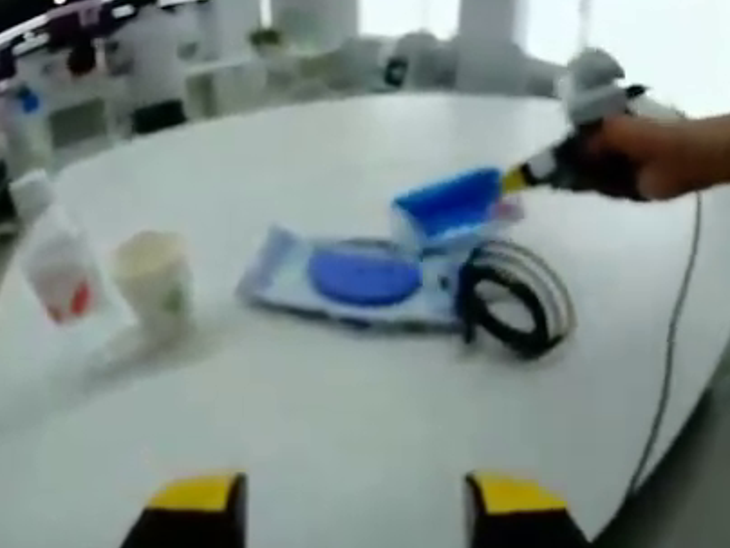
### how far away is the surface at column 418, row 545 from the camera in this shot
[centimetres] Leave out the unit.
18.1

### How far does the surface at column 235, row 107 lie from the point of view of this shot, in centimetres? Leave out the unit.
285.1

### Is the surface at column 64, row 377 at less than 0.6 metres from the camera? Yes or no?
yes

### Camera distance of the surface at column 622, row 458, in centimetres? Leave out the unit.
22.0

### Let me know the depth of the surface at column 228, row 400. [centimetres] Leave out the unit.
26.1

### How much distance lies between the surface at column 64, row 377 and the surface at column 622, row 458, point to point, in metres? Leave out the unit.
0.477

